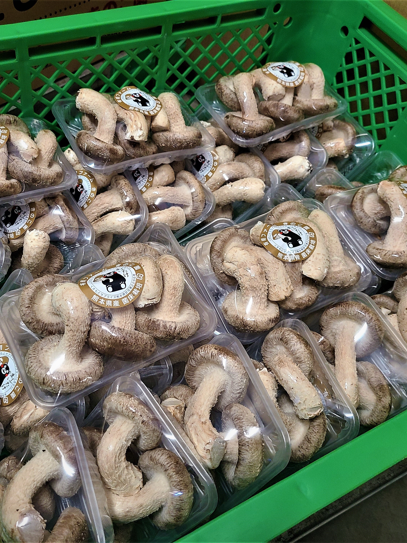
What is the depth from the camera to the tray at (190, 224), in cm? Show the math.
Opposite edges: (145, 202), (192, 165)
True size across the line of sight ≈ 6.2 cm
Size in the image = √((192 − 145)² + (202 − 165)²) = 60 px
Focal length ≈ 540 px
Depth = focal length × true size / size in the image = 540 × 6.2 / 60 = 55.8 cm
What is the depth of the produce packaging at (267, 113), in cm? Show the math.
Opposite edges: (210, 114), (324, 76)
True size across the line of sight ≈ 12.3 cm
Size in the image = √((324 − 210)² + (114 − 76)²) = 120 px
Depth = focal length × true size / size in the image = 540 × 12.3 / 120 = 55.4 cm
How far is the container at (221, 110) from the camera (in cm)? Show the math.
Opposite edges: (196, 99), (347, 106)
True size across the line of sight ≈ 15.7 cm
Size in the image = √((347 − 196)² + (106 − 99)²) = 151 px
Depth = focal length × true size / size in the image = 540 × 15.7 / 151 = 56.1 cm
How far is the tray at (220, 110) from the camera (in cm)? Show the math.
Opposite edges: (196, 99), (347, 104)
True size across the line of sight ≈ 15.8 cm
Size in the image = √((347 − 196)² + (104 − 99)²) = 151 px
Depth = focal length × true size / size in the image = 540 × 15.8 / 151 = 56.5 cm
